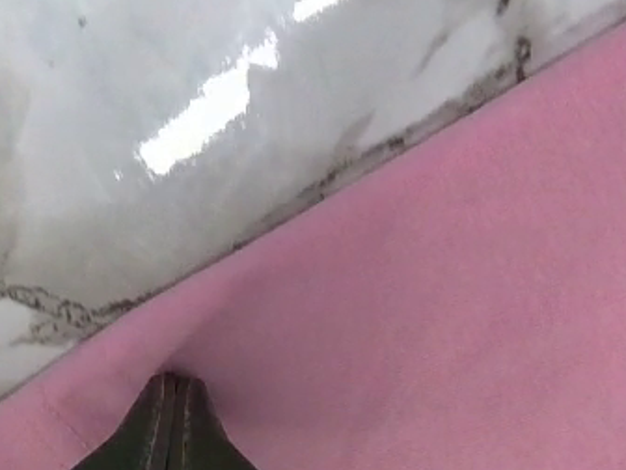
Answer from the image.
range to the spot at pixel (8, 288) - 146 millimeters
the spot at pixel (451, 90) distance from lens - 123 millimeters
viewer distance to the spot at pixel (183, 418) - 114 millimeters
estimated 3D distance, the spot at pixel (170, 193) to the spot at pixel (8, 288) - 43 millimeters
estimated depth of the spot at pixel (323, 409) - 144 millimeters
